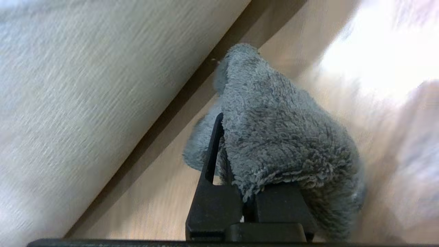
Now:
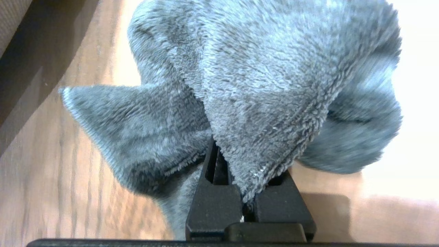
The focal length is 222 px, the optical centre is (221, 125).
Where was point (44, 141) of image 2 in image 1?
[305, 52]
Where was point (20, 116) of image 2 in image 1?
[273, 31]
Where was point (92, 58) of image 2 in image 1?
out of view
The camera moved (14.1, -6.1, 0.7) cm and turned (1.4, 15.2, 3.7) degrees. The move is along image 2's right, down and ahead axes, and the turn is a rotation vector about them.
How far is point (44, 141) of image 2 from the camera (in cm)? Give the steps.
Match in image 1: (305, 52)
Lens distortion: small
Without the rotation = (305, 52) rotated by (-1.4, -15.2, -3.7) degrees = (238, 59)
Disparity in x = 238 - 44 = 194 px
Pixels from centre = 238 - 221 = 17 px
Depth = (focal length × move right - pixels from centre × move ahead) / disparity = (222 × 14.1 - 17 × 0.7) / 194 = (3130.2 - 11.9) / 194 = 3118.3 / 194 = 16.1 cm
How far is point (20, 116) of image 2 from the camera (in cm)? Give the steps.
Match in image 1: (273, 31)
Lens distortion: small
Without the rotation = (273, 31) rotated by (-1.4, -15.2, -3.7) degrees = (207, 38)
Disparity in x = 207 - 20 = 187 px
Pixels from centre = 207 - 221 = -14 px
Depth = (focal length × move right - pixels from centre × move ahead) / disparity = (222 × 14.1 - (-14) × 0.7) / 187 = (3130.2 - (-9.8)) / 187 = 3140 / 187 = 16.8 cm
